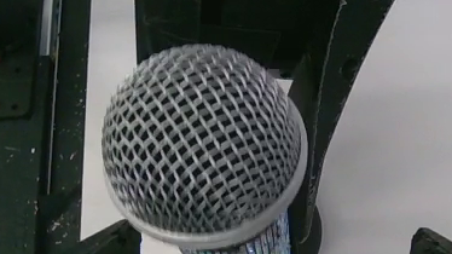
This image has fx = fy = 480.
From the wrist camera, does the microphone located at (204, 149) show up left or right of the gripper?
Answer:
I'm going with left.
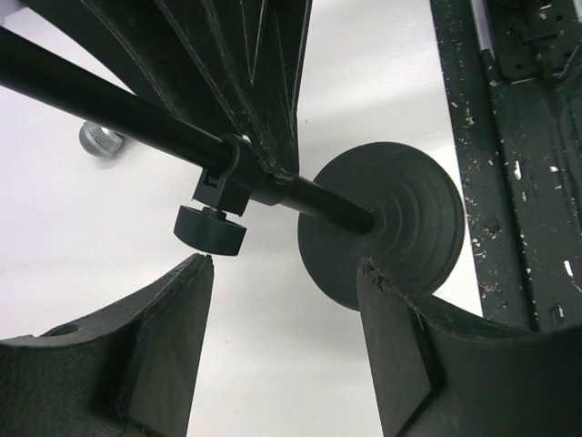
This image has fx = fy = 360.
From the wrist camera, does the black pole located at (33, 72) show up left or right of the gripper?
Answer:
I'm going with left.
